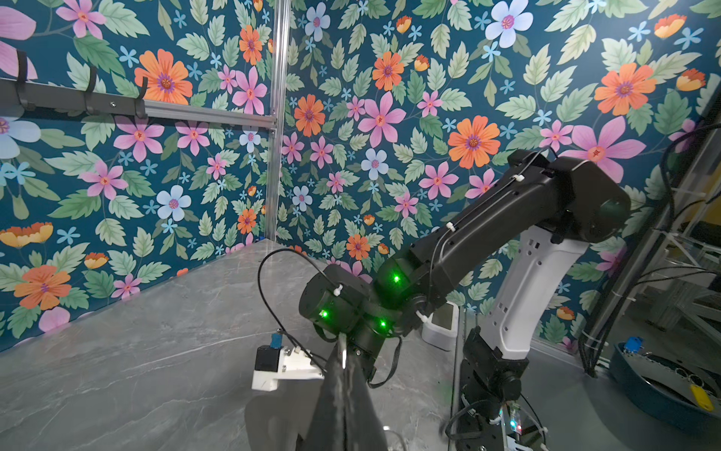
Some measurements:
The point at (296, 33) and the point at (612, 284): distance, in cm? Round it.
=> 103
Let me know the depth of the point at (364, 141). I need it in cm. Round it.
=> 77
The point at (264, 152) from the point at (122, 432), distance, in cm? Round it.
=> 74
